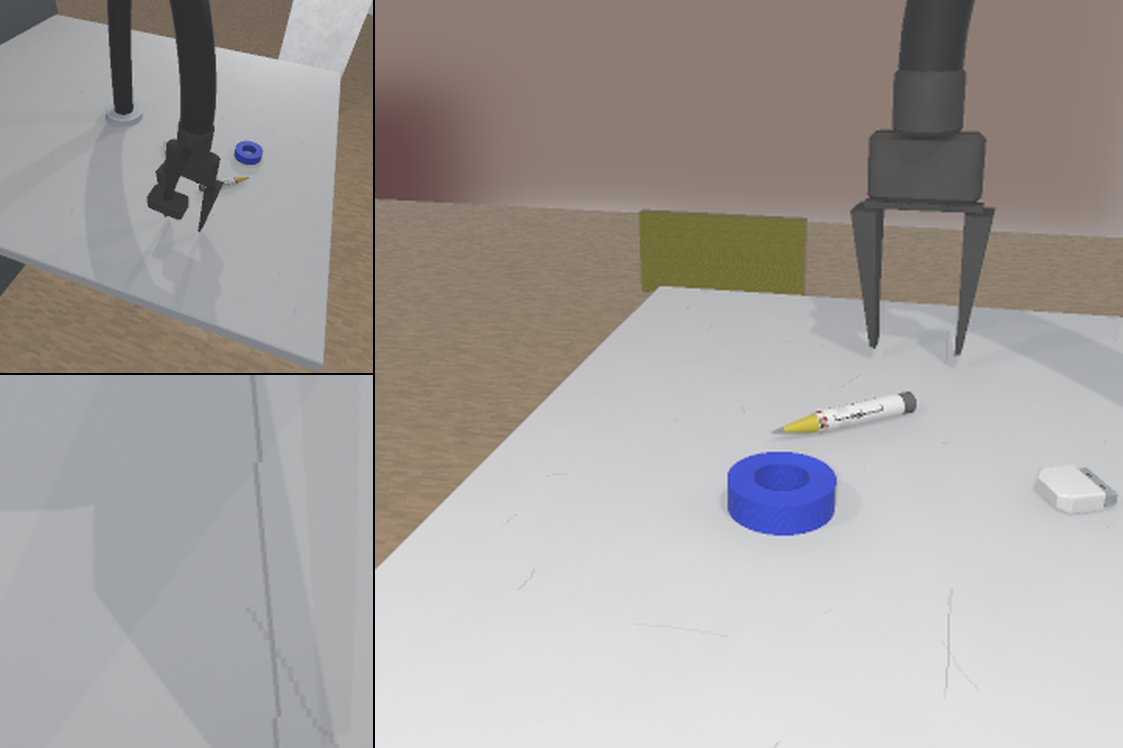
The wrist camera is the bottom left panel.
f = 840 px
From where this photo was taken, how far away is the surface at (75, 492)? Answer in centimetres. Around 11.9 cm.
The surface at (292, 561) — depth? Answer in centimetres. That's 12.4 cm.
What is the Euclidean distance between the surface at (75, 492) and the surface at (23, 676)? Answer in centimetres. Straight line: 2.8 cm.
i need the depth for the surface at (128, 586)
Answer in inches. Maybe 4.8 in.
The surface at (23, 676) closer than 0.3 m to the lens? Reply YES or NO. YES
